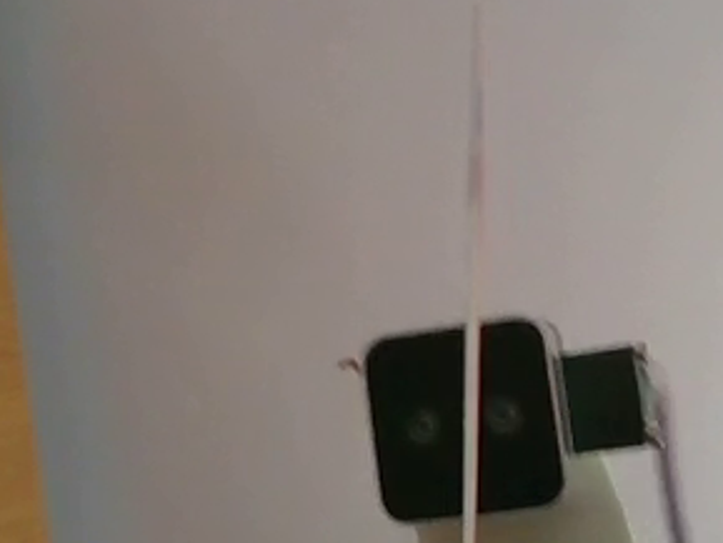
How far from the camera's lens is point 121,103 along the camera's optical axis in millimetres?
745

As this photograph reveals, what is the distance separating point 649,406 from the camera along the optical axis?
20.9cm

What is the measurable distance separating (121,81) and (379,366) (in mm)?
585

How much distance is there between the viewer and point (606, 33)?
2.212ft

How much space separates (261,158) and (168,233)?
87mm

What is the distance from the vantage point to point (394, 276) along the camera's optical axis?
694 millimetres

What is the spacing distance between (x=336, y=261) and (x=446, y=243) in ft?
0.261

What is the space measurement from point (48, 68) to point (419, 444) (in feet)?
2.063

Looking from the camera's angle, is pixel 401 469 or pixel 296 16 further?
pixel 296 16

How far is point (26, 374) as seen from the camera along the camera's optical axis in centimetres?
70.4

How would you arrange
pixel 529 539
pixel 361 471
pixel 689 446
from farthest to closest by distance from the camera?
pixel 361 471, pixel 689 446, pixel 529 539

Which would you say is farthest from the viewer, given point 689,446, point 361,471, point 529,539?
point 361,471

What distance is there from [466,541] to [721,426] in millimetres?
495

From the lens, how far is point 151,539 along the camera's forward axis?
71.3 centimetres

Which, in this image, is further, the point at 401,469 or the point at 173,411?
the point at 173,411

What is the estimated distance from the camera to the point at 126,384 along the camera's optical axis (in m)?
0.724

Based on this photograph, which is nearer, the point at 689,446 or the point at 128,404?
the point at 689,446

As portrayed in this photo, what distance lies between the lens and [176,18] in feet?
2.436

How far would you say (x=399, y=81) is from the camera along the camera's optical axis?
0.704 meters

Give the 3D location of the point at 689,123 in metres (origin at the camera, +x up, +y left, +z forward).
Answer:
(0.102, -0.227, 0.658)

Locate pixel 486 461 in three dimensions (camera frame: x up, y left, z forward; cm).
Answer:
(-4.0, -2.7, 20.7)

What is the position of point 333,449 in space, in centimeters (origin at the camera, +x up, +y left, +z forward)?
(-12.5, 1.8, 69.4)

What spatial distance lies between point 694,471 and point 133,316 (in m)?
0.410
